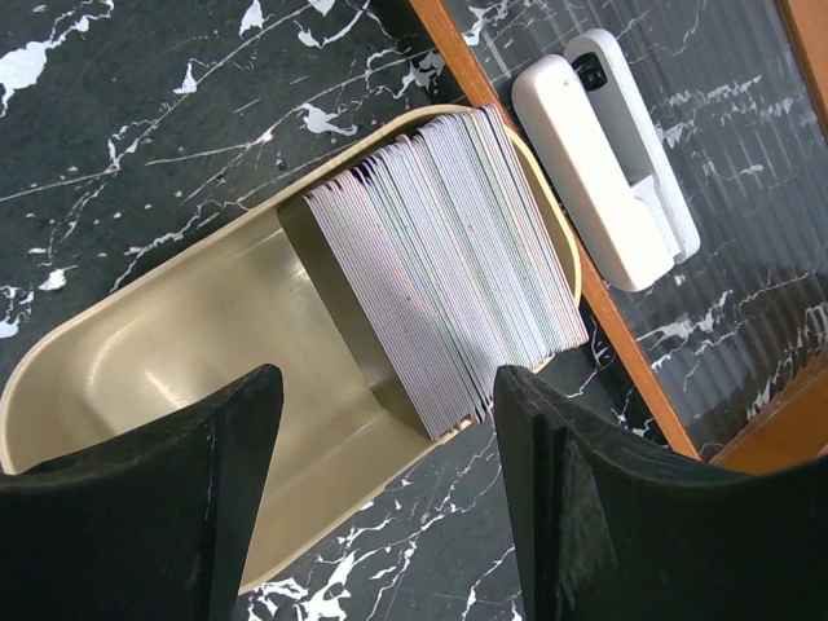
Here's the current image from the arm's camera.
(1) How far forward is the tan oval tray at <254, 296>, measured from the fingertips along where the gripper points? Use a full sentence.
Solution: Along where the gripper points, the separation between its tips and the tan oval tray at <254, 296> is 0.045 meters.
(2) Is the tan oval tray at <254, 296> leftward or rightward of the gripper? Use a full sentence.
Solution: To center on the tan oval tray at <254, 296>, the arm must translate left.
